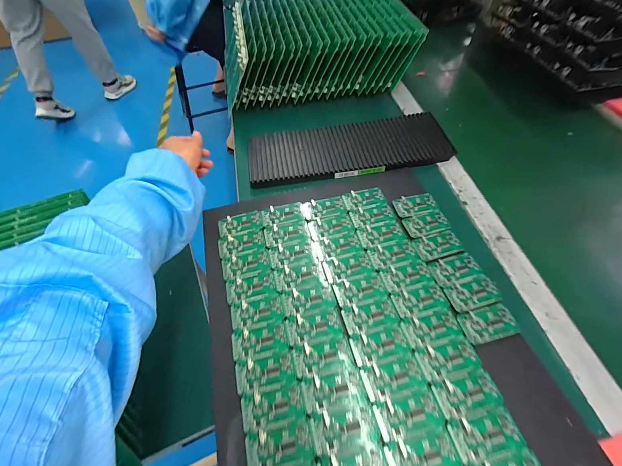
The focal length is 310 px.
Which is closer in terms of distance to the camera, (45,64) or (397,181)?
(397,181)

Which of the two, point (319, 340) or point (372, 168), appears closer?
point (319, 340)

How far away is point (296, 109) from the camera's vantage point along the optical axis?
2.475ft

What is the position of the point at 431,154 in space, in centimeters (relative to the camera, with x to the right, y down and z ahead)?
(24.1, -15.7, 61.6)

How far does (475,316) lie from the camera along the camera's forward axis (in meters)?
0.423

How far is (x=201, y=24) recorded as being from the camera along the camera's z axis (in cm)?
135.3

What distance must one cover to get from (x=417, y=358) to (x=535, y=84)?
832mm

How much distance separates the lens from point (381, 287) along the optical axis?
46.0 centimetres

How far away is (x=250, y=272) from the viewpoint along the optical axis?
1.584 ft

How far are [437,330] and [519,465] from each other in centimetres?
15.3

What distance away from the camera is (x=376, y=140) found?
648 millimetres

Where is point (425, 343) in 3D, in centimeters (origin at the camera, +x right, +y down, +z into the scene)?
(15.1, 14.5, 40.6)

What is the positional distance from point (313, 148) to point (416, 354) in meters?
0.427

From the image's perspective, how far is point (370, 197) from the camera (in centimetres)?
56.2

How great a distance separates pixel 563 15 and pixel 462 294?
0.757 meters

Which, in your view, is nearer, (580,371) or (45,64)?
(580,371)

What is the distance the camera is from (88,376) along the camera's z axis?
7.07 inches

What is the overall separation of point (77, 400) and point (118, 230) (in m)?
0.147

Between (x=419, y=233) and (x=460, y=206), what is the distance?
113mm

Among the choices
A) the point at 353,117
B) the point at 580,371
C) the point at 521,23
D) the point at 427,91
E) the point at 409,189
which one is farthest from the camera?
the point at 427,91

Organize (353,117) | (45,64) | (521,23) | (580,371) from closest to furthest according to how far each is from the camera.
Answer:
1. (580,371)
2. (353,117)
3. (521,23)
4. (45,64)

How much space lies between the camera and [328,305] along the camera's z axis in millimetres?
445

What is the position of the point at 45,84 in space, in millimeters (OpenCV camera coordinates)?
(-1566, -874, 1817)
